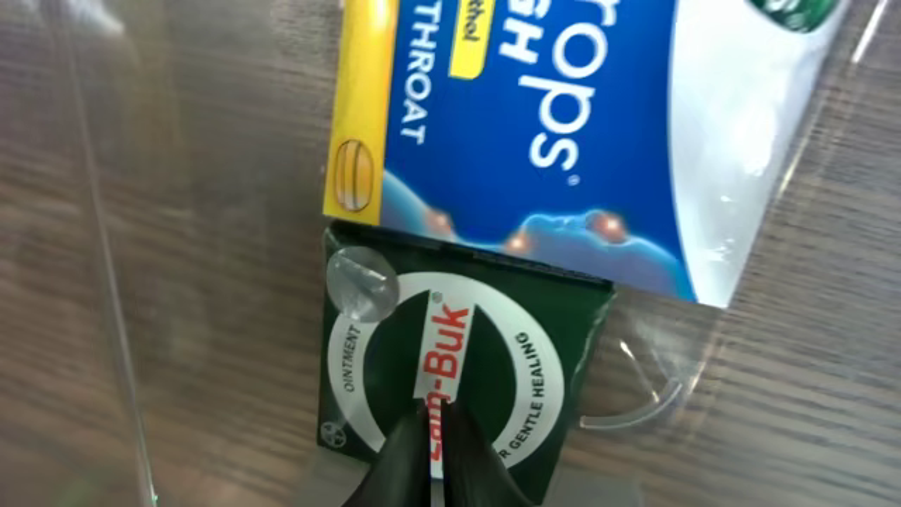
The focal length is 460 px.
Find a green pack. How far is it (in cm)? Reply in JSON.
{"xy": [483, 342], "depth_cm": 9.7}
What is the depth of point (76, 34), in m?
0.124
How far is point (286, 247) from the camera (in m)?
0.136
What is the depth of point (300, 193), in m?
0.129
